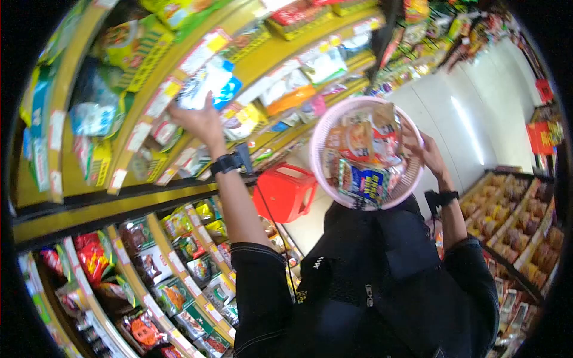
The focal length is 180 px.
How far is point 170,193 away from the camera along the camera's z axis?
3.026ft

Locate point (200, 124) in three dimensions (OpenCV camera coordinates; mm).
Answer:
(-186, -132, 345)

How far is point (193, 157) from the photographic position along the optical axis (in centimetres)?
65.9

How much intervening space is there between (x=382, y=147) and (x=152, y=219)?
0.848 m

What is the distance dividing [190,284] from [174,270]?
83 millimetres

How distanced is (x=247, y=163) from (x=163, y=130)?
0.277 meters

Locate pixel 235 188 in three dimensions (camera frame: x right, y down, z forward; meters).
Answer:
(-0.107, 0.004, 0.363)

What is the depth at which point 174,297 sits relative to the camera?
1.636 feet

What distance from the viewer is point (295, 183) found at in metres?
1.029

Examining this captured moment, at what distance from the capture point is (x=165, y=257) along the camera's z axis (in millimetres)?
554

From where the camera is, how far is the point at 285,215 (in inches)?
42.04

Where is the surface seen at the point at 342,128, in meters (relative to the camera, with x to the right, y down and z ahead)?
(0.159, -0.169, 0.502)

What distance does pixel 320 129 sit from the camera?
49.8 centimetres

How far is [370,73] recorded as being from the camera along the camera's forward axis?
0.642 metres

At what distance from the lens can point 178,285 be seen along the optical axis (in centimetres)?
52.6

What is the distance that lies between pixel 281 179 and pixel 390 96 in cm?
100.6
